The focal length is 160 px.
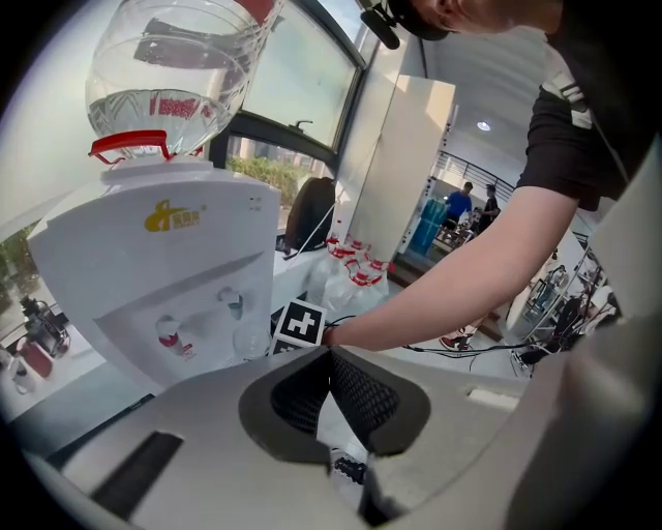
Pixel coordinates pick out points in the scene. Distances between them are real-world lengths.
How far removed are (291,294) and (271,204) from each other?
855 millimetres

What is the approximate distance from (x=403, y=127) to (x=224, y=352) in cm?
149.7

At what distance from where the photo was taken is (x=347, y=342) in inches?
8.44

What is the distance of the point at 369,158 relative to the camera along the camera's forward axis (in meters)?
1.023

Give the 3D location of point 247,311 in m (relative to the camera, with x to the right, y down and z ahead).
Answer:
(-0.174, 0.098, 0.304)

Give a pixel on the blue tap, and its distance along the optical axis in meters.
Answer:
(230, 303), 0.211 meters

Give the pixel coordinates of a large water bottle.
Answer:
[182,83]

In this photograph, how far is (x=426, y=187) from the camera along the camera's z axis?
94.7 cm

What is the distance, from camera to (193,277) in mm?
180

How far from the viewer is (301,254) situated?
101.5cm

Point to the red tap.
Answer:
[171,334]

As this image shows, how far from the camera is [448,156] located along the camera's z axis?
178.15 inches

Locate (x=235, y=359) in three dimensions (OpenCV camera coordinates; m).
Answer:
(-0.242, 0.244, 0.331)

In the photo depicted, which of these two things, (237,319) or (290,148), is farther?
(290,148)

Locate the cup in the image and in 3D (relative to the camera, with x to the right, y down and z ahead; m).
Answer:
[248, 339], at (-0.201, 0.184, 0.344)

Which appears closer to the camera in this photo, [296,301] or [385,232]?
[296,301]

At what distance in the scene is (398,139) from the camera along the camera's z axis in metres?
0.873

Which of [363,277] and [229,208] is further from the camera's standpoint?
[363,277]

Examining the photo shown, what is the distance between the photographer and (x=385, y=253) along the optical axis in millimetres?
1197

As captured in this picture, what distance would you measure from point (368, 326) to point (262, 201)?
225mm

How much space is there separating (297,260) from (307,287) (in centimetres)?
24.6
